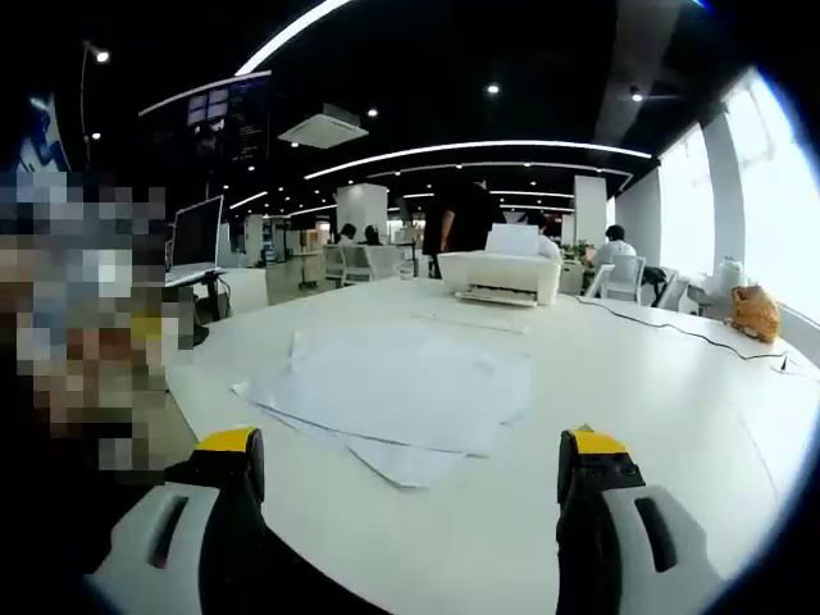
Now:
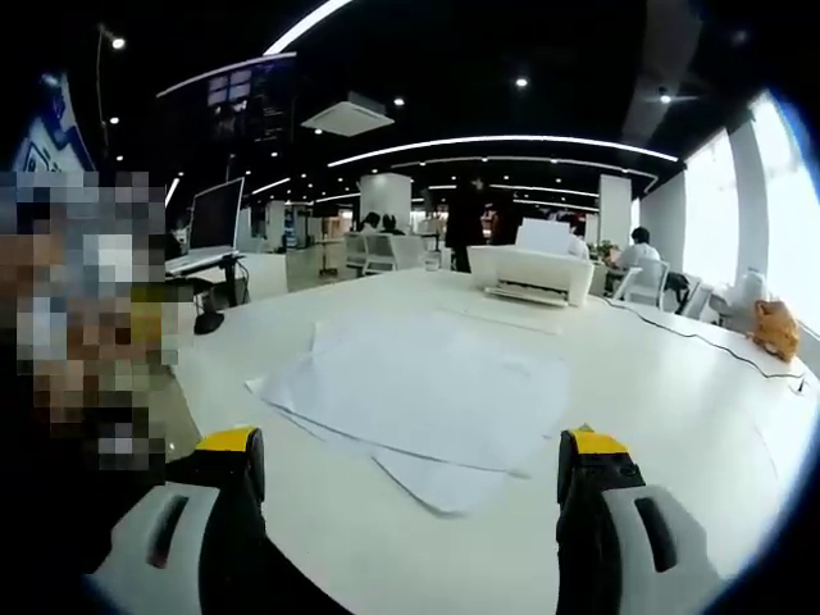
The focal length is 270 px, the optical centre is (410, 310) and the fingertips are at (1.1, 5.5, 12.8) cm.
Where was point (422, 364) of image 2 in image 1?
[393, 365]
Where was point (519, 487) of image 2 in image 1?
[479, 466]
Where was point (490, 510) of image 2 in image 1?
[450, 486]
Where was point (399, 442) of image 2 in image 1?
[369, 431]
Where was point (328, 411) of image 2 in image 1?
[308, 409]
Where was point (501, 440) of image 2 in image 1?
[463, 427]
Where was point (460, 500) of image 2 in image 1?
[423, 479]
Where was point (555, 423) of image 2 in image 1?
[517, 412]
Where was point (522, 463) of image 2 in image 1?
[482, 446]
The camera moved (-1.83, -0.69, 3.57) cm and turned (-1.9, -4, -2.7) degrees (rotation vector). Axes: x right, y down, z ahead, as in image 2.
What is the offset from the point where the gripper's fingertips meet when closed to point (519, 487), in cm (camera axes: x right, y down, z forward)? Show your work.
Same point in image 1: (479, 466)
Lens distortion: too large to triangulate
Depth by eye ≈ 17.4 cm
Right of the camera ≈ 9.0 cm
Down from the camera ≈ 14.5 cm
Offset = (right, down, depth) - fingertips = (9.0, 14.5, 17.4) - (1.1, 5.5, 12.8) = (7.9, 9.0, 4.6) cm
Between the fingers? no
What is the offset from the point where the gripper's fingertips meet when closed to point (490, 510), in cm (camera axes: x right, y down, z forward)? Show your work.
Same point in image 1: (450, 486)
Lens distortion: too large to triangulate
Depth by eye ≈ 15.5 cm
Right of the camera ≈ 6.0 cm
Down from the camera ≈ 15.0 cm
Offset = (right, down, depth) - fingertips = (6.0, 15.0, 15.5) - (1.1, 5.5, 12.8) = (4.9, 9.5, 2.7) cm
Between the fingers? no
